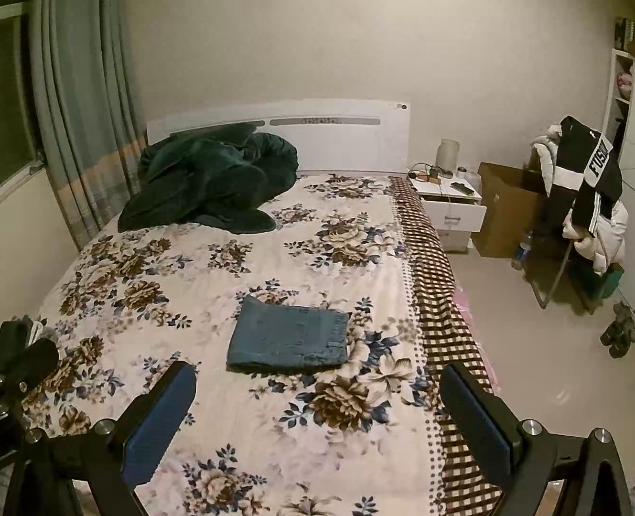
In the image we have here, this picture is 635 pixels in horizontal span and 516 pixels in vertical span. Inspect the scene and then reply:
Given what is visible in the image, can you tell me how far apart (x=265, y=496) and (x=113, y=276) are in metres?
1.04

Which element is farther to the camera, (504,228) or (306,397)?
(504,228)

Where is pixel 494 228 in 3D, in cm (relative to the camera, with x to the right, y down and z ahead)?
(119.9, -22.1, 173.1)

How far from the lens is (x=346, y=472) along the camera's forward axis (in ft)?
1.69

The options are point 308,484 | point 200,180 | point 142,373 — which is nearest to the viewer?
point 308,484

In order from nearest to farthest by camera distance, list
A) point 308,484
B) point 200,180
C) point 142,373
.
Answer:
point 308,484 < point 142,373 < point 200,180

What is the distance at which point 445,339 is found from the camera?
76.6cm

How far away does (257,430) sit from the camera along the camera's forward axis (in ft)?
1.94

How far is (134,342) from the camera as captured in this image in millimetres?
782

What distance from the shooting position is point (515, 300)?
1.55 metres

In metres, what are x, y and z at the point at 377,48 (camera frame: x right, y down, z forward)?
(0.373, -1.328, 1.482)

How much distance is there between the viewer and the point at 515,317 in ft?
4.75

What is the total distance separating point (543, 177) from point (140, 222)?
2.31 metres

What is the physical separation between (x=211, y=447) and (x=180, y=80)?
211.9cm

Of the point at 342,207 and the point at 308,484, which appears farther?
the point at 342,207

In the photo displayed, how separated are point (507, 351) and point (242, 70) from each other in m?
2.30

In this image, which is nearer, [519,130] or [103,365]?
[103,365]

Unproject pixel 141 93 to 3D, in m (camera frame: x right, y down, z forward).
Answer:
(-1.291, -1.251, 1.644)

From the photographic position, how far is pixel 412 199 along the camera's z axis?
1.51 meters

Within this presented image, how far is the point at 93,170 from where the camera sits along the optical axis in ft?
4.55

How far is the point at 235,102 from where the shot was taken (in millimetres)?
1720

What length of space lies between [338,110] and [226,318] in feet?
4.79

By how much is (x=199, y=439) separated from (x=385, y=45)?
6.941ft
